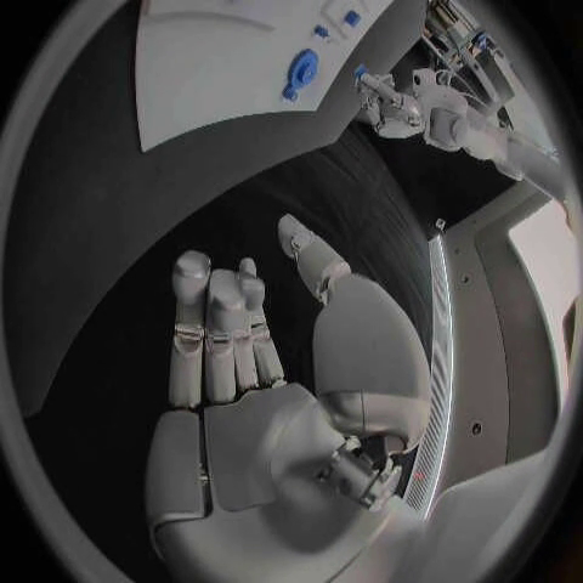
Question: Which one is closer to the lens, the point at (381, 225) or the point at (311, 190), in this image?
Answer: the point at (311, 190)

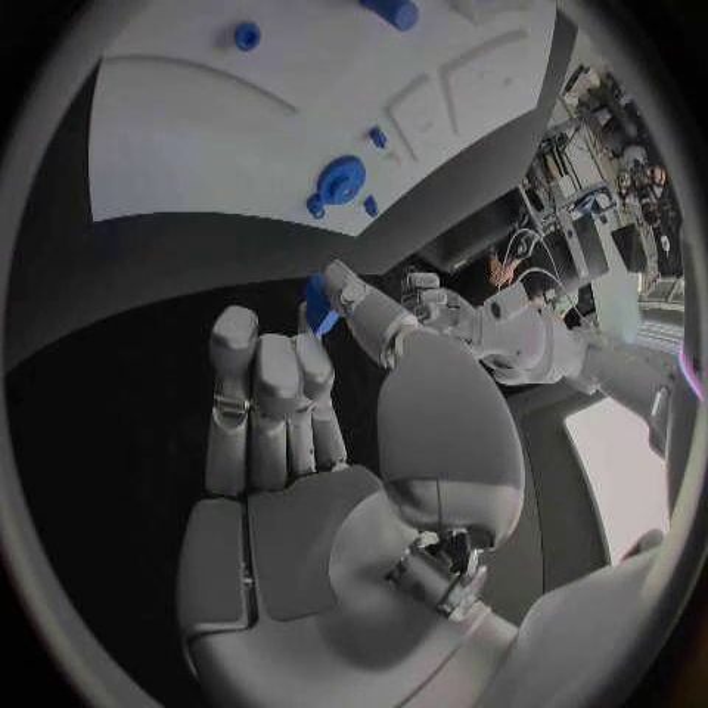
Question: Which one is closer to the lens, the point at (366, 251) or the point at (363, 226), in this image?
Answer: the point at (363, 226)

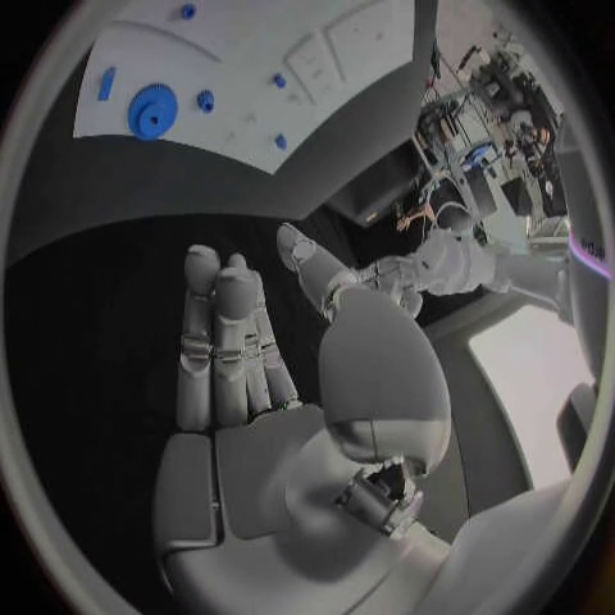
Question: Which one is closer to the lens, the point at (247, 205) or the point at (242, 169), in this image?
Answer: the point at (242, 169)

